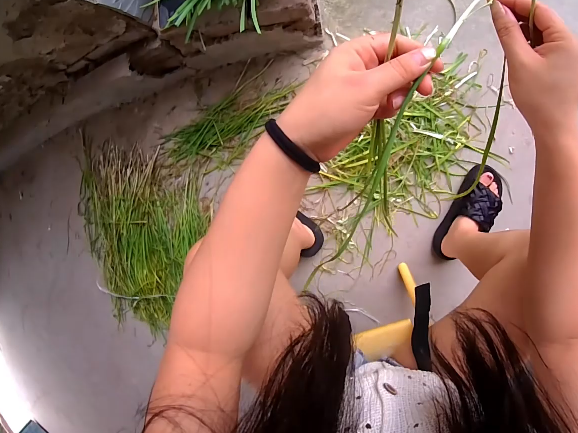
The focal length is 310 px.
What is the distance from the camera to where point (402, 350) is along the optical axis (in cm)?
49.1

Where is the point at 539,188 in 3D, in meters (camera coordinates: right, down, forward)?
(0.198, -0.026, 0.185)

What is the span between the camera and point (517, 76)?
0.511ft

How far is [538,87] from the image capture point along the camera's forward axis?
144 mm

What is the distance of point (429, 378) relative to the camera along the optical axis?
0.304m

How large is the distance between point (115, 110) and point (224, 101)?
0.416 metres

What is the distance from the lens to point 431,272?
2.353ft

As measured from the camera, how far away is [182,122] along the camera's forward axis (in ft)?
2.585

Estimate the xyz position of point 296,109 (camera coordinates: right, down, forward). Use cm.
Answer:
(0.3, -7.0, 19.4)

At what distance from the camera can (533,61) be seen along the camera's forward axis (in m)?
0.141

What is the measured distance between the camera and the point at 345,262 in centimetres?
76.5

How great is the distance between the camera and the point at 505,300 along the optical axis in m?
0.256

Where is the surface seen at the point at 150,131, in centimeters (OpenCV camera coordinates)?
(-42.2, -24.8, 82.3)
